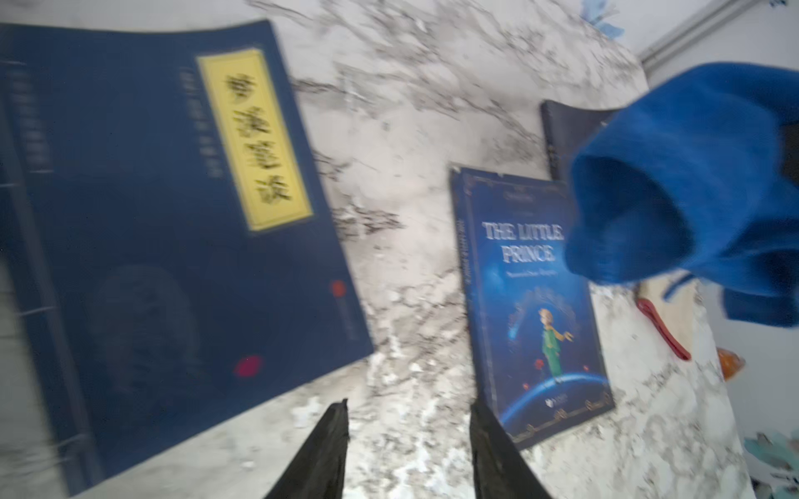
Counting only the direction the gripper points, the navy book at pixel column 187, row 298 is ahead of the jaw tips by 4.5 cm.
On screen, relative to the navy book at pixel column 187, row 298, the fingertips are lower.
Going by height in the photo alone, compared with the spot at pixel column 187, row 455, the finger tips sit higher.
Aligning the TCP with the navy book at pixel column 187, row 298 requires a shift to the left.
